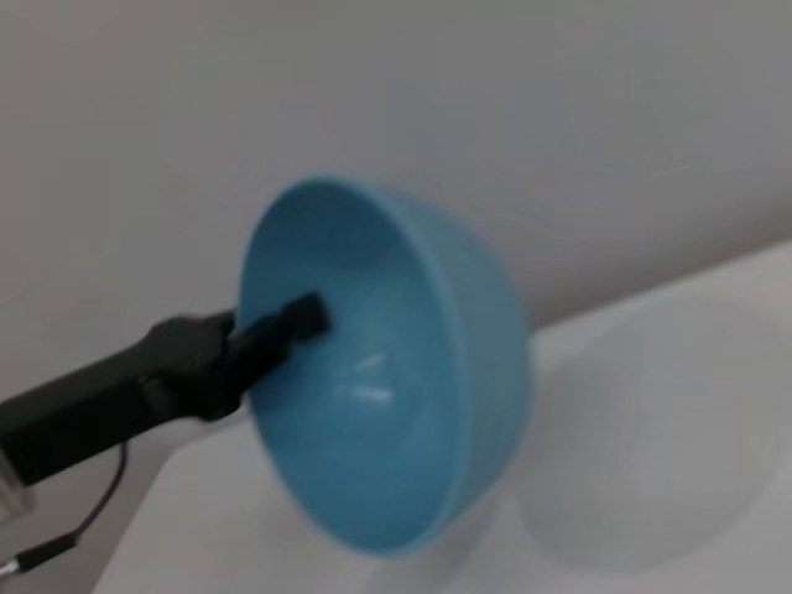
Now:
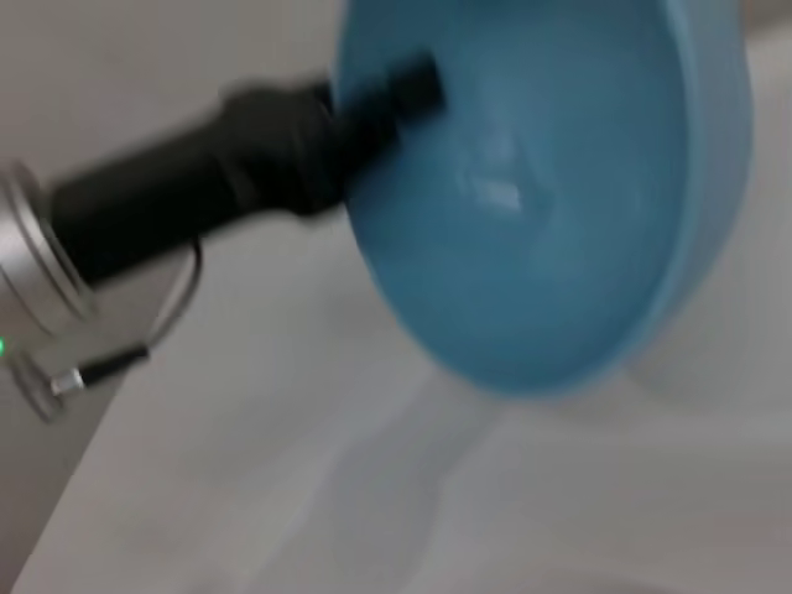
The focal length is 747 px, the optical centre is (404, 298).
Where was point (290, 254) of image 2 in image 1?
[240, 478]
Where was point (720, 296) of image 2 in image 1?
[577, 498]
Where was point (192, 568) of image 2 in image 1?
out of view
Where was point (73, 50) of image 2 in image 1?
[51, 309]
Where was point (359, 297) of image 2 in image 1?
[298, 517]
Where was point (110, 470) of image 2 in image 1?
out of view
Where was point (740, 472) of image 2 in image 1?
out of view
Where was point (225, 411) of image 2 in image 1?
out of view
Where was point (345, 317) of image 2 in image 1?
[286, 537]
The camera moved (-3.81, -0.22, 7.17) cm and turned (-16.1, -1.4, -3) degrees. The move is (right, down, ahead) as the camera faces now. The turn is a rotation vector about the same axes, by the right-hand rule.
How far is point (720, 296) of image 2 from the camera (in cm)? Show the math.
Match in image 1: (577, 498)
Lens distortion: small
Without the rotation = (577, 498) rotated by (16.1, 1.4, 3) degrees = (585, 293)
Shift in x = 585 - 720 = -135 px
Pixels from centre = 585 - 404 = 181 px
Depth = (focal length * move right - pixels from centre * move ahead) / shift = (747 * (-3.81) - 181 * 7.17) / (-135) = (-2846.07 - 1297.77) / (-135) = -4143.84 / (-135) = 30.7 cm
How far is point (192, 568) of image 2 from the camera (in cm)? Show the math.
Match in image 1: out of view, so can't triangulate
Depth: about 49.0 cm
